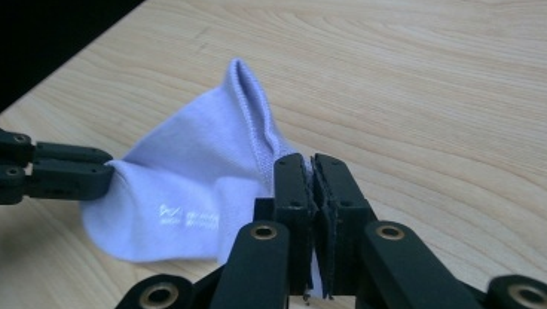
Euclidean distance pixel 180,37 to pixel 70,33 (meters): 0.173
shallower of pixel 180,37 and pixel 21,158: pixel 21,158
pixel 70,33 depth beyond pixel 138,210 (meters): 0.225
pixel 345,129 distance from lens (meters): 0.188
